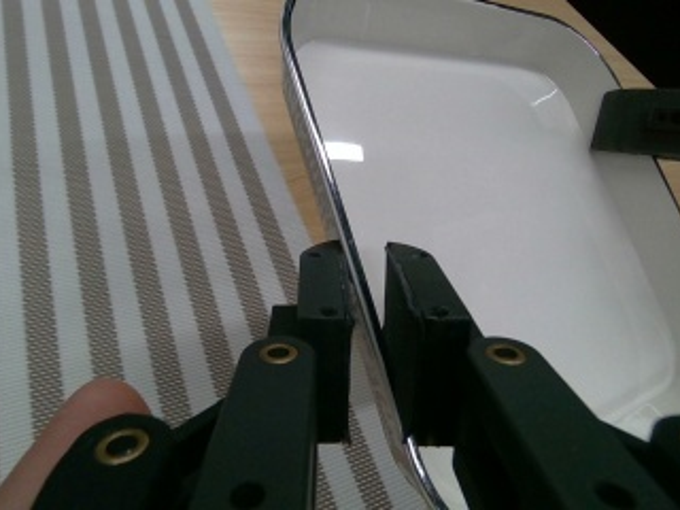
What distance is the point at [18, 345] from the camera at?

18.1 centimeters

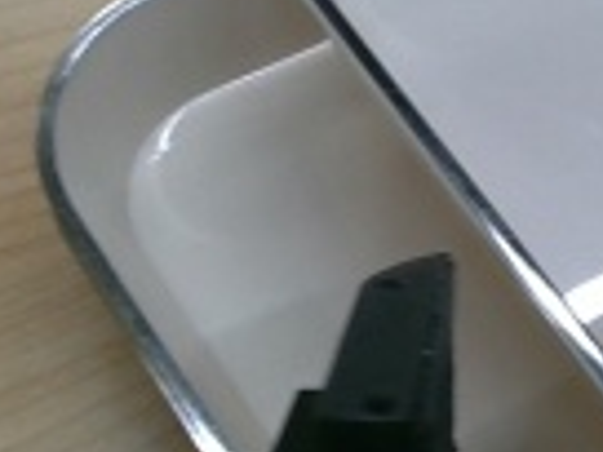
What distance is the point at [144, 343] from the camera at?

12.9 centimeters

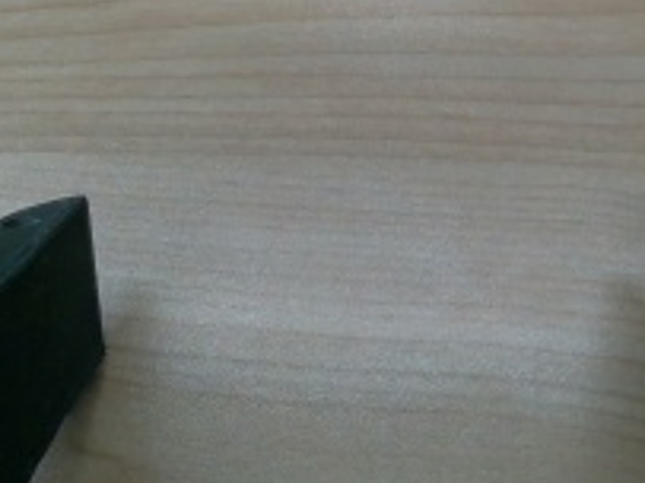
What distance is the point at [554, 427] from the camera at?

9.7 centimeters

